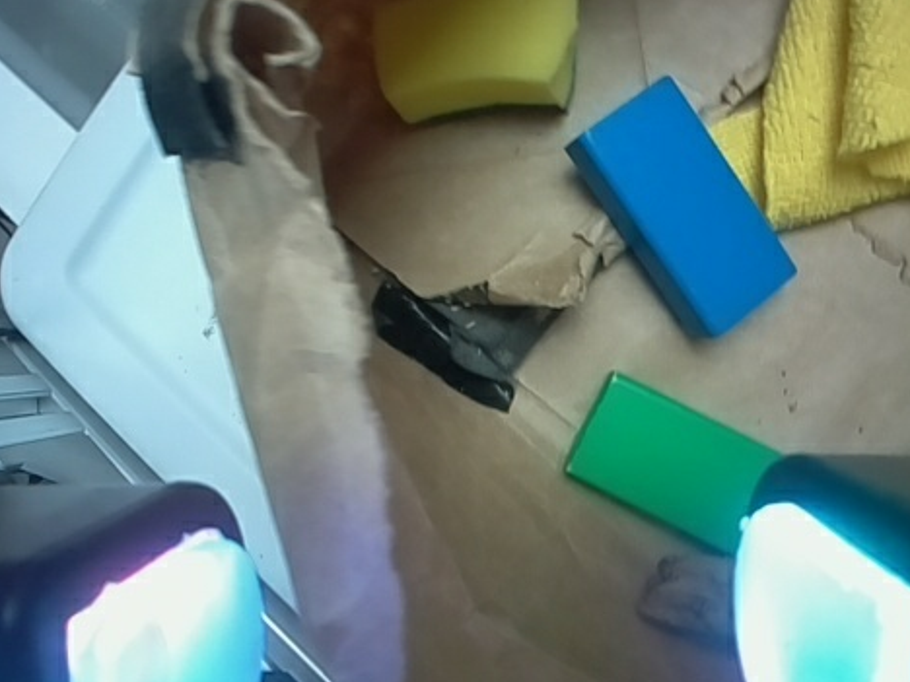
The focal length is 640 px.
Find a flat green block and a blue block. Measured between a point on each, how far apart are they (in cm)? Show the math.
Flat green block: at (669, 465), depth ~ 16.1 cm
Blue block: at (681, 204), depth ~ 15.5 cm
Offset in the image plane ~ 6.5 cm
Depth offset = 16.1 - 15.5 = 0.6 cm
Distance = sqrt(offset in the image plane**2 + depth offset**2) = sqrt(6.5**2 + 0.6**2) = 6.5 cm
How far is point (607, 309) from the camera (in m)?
0.178
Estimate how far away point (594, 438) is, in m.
0.164
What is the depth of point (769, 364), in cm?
17.2
